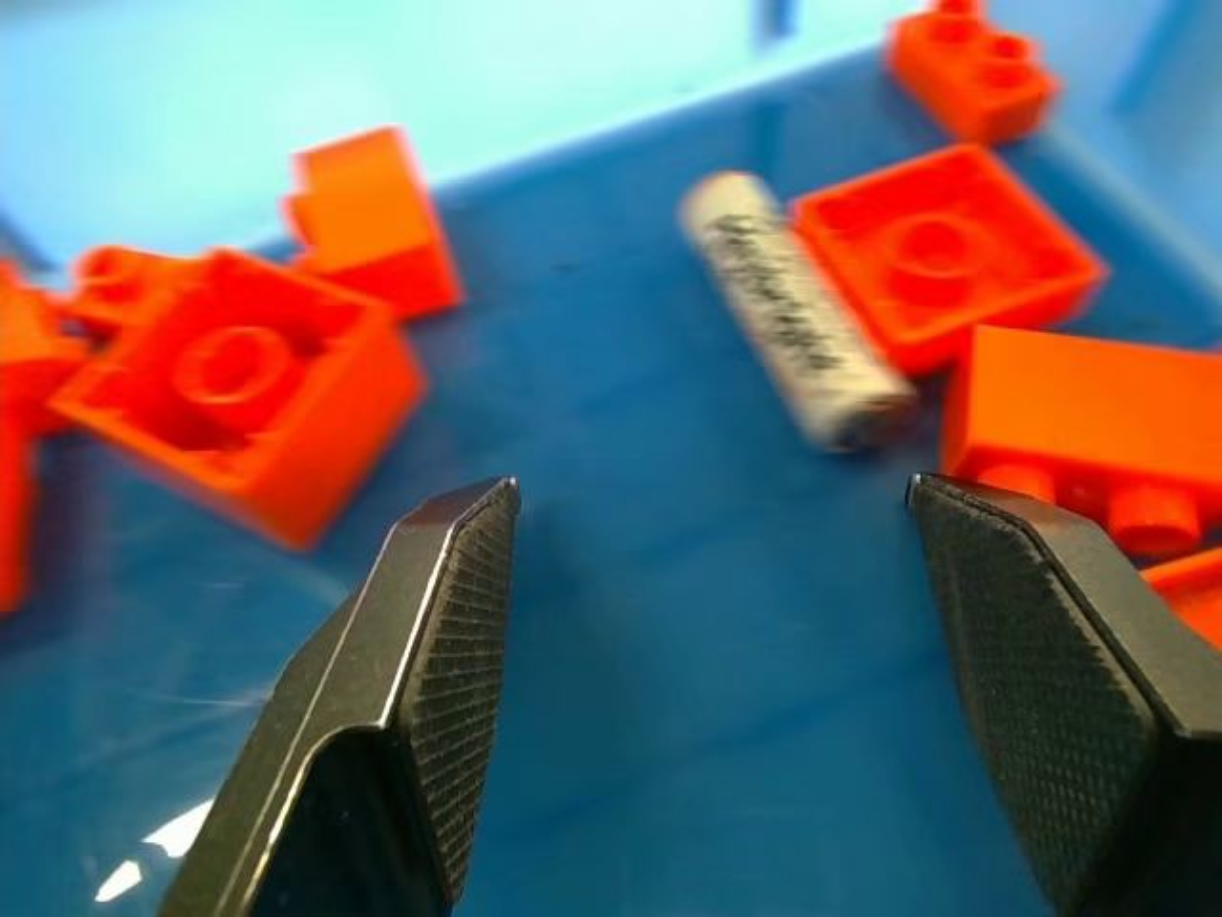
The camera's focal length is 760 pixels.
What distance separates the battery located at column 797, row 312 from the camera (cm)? 11.1cm, roughly.
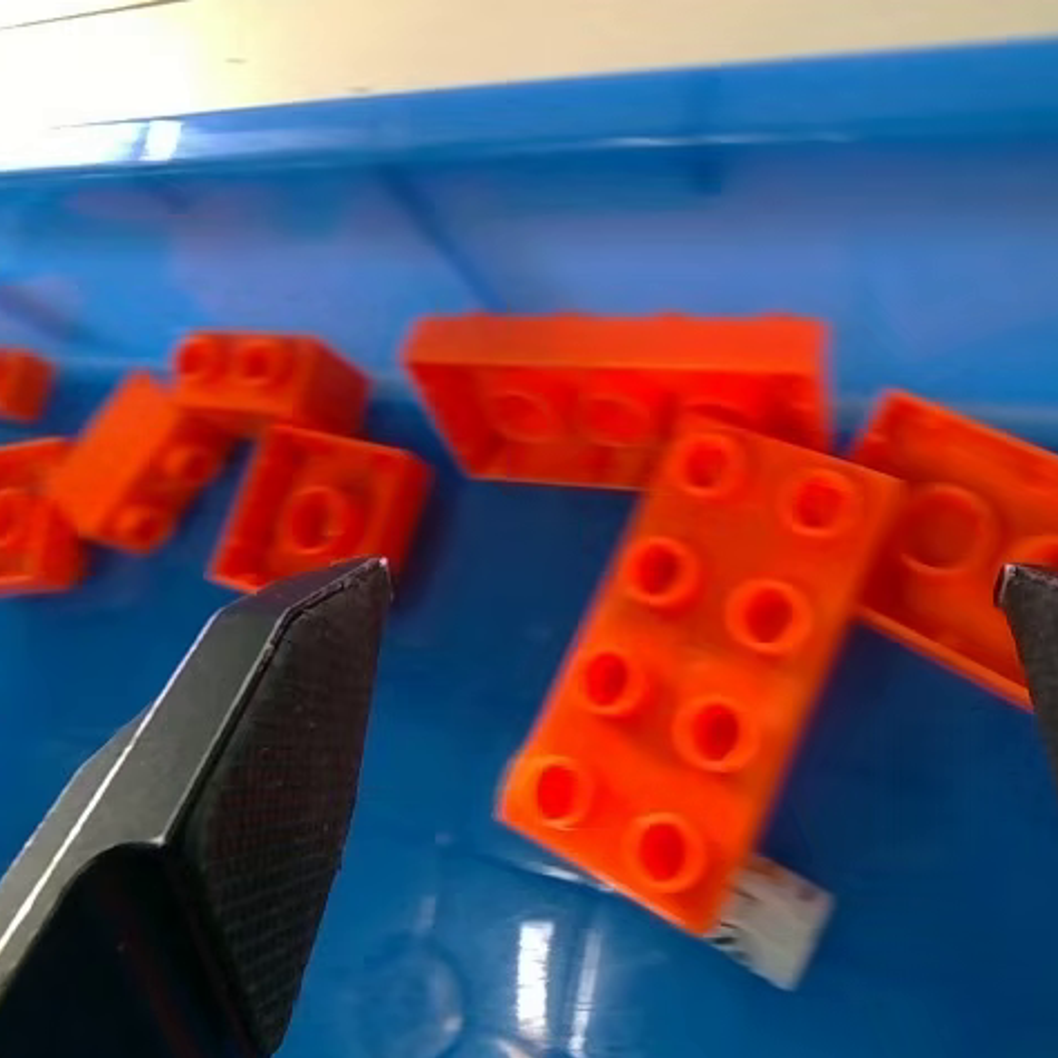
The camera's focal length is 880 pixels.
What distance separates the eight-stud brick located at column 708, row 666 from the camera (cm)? 11.6cm, roughly.
